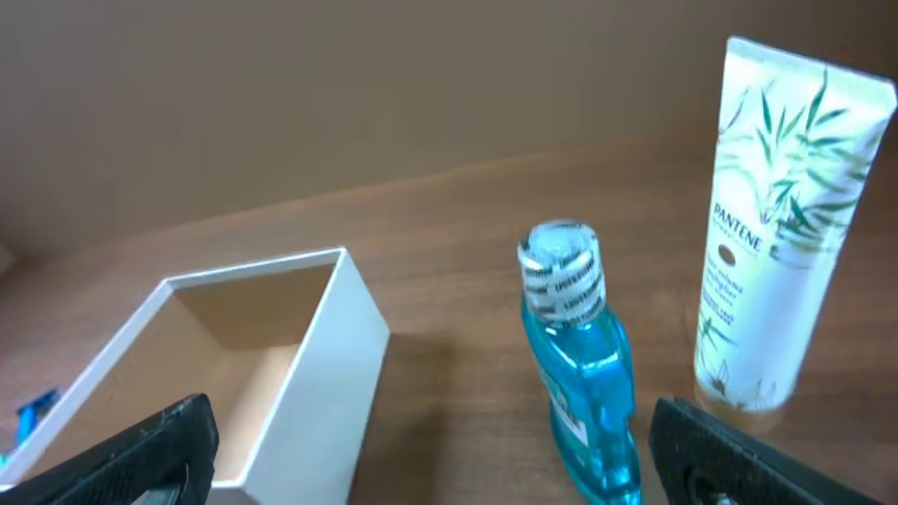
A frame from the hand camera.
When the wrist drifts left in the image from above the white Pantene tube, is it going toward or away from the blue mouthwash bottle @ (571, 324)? toward
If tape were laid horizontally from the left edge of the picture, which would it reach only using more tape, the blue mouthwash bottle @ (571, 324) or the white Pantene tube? the white Pantene tube
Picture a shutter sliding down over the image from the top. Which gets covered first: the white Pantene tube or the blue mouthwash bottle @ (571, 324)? the white Pantene tube
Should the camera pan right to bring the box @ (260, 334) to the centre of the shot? no
